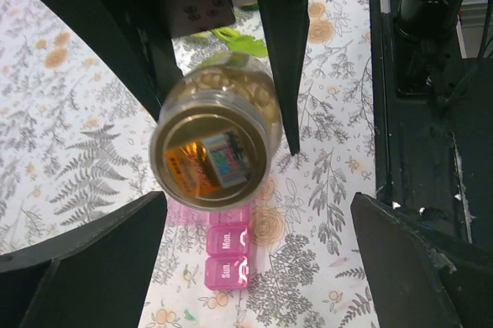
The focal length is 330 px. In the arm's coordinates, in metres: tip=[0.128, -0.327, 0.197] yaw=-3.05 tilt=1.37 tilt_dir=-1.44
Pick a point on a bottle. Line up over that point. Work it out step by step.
Bottle: at (215, 140)
Spot straight below the gripper: (259, 200)
Error right in the image: about -0.003 m
Error up in the image: about 0.000 m
Image right, in the arm's axes = (cos(yaw), sin(yaw)) = (cos(-3.05), sin(-3.05)) = (-0.996, -0.091)
Image up, in the arm's axes = (-sin(yaw), cos(yaw)) = (0.091, -0.996)
Move = error right * image right + error up * image up = -0.003 * (-0.996, -0.091) + 0.000 * (0.091, -0.996) = (0.003, 0.000) m
Goal = tip + move = (0.128, -0.327) + (0.003, 0.000) = (0.131, -0.327) m
Length of the move = sqrt(0.003^2 + 0.000^2) = 0.003 m
Already lined up (within 0.02 m)? 0.003 < 0.02, so yes
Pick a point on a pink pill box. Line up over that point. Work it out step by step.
Pink pill box: at (227, 273)
Spot straight below the gripper: (259, 200)
Error right in the image: about -0.060 m
Error up in the image: about -0.006 m
Image right, in the arm's axes = (cos(yaw), sin(yaw)) = (cos(-3.05), sin(-3.05)) = (-0.996, -0.091)
Image up, in the arm's axes = (-sin(yaw), cos(yaw)) = (0.091, -0.996)
Move = error right * image right + error up * image up = -0.060 * (-0.996, -0.091) + (-0.006) * (0.091, -0.996) = (0.059, 0.011) m
Goal = tip + move = (0.128, -0.327) + (0.059, 0.011) = (0.187, -0.316) m
Length of the move = sqrt(0.059^2 + 0.011^2) = 0.060 m
Already lined up (within 0.02 m)? 0.060 >= 0.02, so no
